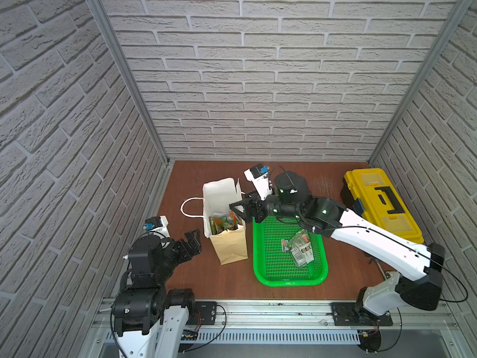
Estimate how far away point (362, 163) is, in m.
1.236
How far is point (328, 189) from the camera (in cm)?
111.0
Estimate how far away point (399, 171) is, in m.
1.033
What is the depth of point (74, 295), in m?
0.656
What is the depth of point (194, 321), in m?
0.734
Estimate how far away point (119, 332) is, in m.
0.404
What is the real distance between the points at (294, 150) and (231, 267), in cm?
70.0
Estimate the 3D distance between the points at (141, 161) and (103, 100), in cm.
31.9
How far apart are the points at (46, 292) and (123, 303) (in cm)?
33.7
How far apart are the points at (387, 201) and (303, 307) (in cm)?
51.7
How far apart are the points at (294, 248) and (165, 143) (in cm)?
86.4
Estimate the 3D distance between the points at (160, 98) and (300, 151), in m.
0.753
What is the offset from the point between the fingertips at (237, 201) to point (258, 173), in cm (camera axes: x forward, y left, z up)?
-9.1, -6.3, 7.9
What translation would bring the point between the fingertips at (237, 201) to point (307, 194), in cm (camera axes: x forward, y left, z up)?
-14.6, -17.4, 2.8
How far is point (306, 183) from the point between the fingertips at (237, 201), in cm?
23.8
